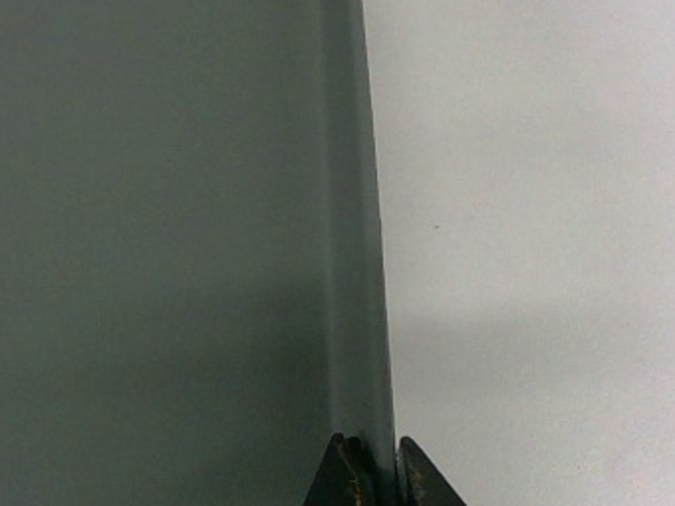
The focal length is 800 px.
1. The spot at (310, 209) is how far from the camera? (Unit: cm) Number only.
12.4
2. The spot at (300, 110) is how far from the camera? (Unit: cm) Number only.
13.2
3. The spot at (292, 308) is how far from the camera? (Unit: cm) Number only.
11.7
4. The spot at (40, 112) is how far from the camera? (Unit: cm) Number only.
14.3
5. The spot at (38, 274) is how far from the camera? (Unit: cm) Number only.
12.8
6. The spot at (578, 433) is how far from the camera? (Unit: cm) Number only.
19.6
